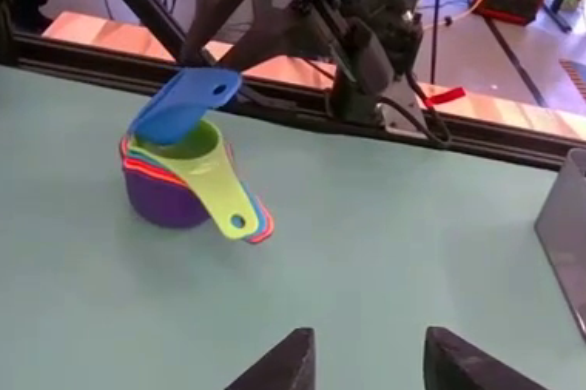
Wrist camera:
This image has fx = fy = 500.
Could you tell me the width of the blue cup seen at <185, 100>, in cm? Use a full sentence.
To fit around the blue cup seen at <185, 100>, the fingers should spread 3 cm.
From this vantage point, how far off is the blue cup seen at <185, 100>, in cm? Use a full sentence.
The blue cup seen at <185, 100> has a depth from the camera of 32 cm.
